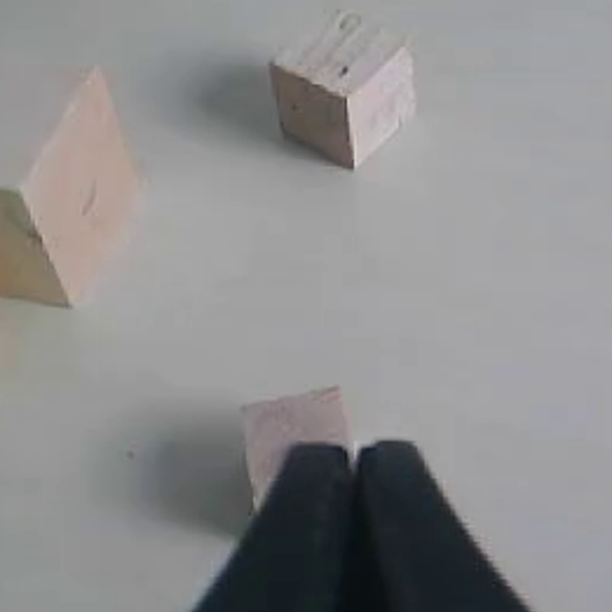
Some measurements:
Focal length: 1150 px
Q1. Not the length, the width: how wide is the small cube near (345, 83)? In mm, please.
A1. 74 millimeters

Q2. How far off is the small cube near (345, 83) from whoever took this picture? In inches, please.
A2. 20.9 inches

